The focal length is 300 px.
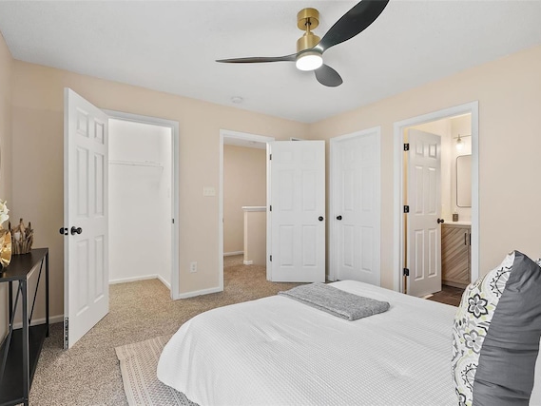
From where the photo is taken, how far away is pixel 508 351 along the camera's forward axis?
74cm

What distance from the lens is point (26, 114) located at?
2599 mm

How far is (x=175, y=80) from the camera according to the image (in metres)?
3.04

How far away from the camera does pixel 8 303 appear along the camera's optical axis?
2.29m

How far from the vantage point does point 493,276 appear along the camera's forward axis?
0.80 metres

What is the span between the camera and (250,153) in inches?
262

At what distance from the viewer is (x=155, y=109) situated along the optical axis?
130 inches

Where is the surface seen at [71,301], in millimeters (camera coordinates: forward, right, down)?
(2287, -1554, 773)

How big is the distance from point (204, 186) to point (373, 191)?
214cm

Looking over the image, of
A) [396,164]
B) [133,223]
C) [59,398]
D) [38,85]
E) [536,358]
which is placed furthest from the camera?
[133,223]

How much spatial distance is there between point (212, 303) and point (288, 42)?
2.69 metres

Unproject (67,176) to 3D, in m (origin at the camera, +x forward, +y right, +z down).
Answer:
(2.25, -1.57, -0.20)

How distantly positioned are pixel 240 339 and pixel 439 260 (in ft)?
11.7

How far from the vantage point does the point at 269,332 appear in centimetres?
136

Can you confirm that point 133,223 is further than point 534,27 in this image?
Yes

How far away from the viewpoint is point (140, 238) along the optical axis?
14.1 feet

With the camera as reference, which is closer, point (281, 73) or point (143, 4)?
point (143, 4)

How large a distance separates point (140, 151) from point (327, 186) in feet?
9.19

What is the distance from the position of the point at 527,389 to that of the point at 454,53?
267cm

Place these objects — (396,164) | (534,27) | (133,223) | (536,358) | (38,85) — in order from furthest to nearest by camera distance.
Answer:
(133,223) > (396,164) > (38,85) > (534,27) > (536,358)

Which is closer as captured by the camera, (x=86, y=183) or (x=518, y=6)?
(x=518, y=6)

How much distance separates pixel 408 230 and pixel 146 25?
333 cm

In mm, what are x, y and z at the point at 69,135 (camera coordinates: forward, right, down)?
(2271, -1559, -524)
